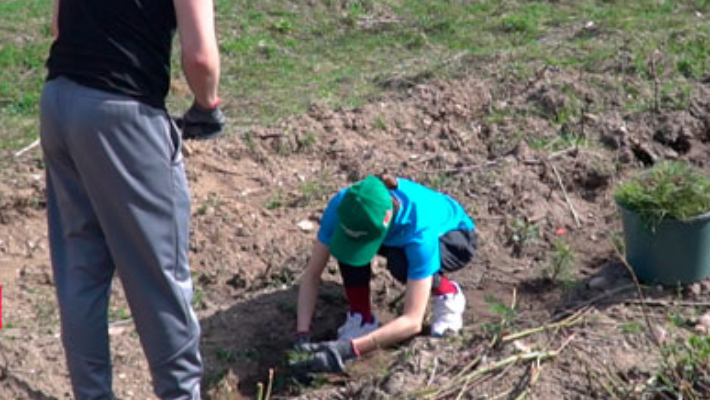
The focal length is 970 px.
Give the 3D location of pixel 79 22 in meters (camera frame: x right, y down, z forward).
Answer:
(-0.83, -0.53, 2.93)

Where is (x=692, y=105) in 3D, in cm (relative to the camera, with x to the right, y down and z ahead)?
(256, -72, 727)

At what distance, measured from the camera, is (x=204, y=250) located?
5149 mm

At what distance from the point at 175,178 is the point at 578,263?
272 centimetres

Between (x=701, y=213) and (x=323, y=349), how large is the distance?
5.74 ft

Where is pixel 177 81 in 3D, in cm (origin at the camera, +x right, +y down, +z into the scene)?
(-144, -96, 788)

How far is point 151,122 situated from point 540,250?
2871 mm

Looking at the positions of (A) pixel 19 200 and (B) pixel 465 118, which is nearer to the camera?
(A) pixel 19 200

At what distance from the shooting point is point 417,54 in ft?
30.0

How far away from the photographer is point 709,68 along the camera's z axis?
820cm

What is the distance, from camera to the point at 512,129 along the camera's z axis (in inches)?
268

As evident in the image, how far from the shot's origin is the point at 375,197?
3884mm

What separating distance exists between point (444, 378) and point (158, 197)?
133 cm

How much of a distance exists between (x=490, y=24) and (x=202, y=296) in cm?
621

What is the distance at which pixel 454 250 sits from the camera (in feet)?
14.6

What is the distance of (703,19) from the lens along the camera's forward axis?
34.1 feet

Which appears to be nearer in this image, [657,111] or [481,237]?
[481,237]

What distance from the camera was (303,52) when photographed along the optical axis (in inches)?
362

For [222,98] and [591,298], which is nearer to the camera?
[591,298]

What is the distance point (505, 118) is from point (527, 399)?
383 centimetres

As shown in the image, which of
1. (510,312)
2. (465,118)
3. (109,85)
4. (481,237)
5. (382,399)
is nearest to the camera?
(109,85)

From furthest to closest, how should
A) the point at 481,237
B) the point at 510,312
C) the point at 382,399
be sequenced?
the point at 481,237 > the point at 510,312 > the point at 382,399

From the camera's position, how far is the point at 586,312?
13.8 feet
